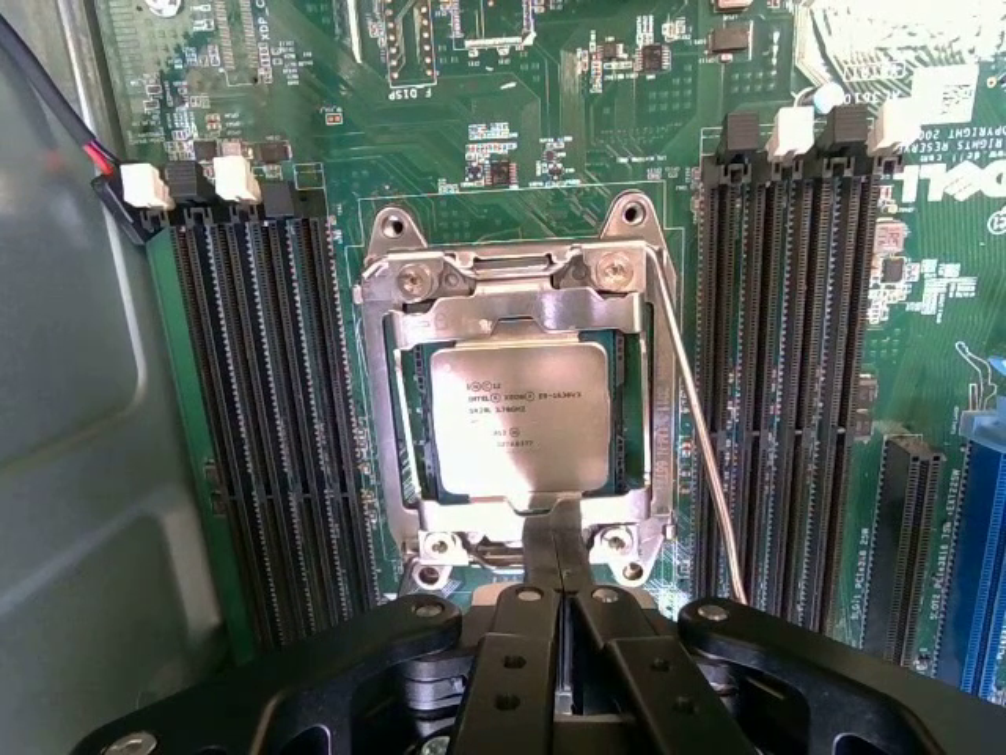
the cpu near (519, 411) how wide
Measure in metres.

0.044 m.

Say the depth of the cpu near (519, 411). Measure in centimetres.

15.2 cm.

